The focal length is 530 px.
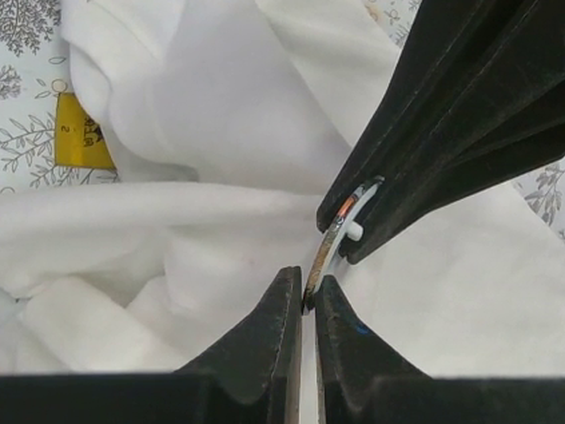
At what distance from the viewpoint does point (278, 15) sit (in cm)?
33.3

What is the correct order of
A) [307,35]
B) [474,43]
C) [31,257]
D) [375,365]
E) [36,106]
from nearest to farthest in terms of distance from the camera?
1. [375,365]
2. [474,43]
3. [31,257]
4. [36,106]
5. [307,35]

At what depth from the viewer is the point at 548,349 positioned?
393mm

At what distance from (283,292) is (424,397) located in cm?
8.8

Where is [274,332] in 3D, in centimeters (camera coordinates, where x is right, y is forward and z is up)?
(-0.1, 9.9, -2.3)

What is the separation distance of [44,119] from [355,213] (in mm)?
201

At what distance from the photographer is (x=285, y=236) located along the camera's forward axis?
8.55 inches

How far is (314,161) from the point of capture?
23.6 centimetres

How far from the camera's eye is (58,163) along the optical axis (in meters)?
0.275

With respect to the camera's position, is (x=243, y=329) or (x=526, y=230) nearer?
(x=243, y=329)

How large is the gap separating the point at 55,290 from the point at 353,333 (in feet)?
0.586

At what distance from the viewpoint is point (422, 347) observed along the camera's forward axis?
346 millimetres

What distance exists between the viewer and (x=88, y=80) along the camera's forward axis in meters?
0.276

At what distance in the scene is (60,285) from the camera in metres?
0.236

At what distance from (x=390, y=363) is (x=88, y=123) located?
0.244 meters

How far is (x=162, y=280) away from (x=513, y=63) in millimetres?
179

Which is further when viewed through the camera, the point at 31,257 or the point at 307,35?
the point at 307,35

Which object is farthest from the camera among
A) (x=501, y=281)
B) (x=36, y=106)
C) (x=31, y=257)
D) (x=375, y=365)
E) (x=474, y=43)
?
(x=501, y=281)

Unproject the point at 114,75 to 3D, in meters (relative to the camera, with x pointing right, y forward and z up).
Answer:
(-0.086, 0.274, 0.070)

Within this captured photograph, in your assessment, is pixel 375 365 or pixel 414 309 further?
pixel 414 309

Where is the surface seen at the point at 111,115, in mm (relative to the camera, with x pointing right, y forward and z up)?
(-84, 265, 47)

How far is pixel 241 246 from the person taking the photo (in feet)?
0.724

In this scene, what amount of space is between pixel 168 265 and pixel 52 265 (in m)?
0.054
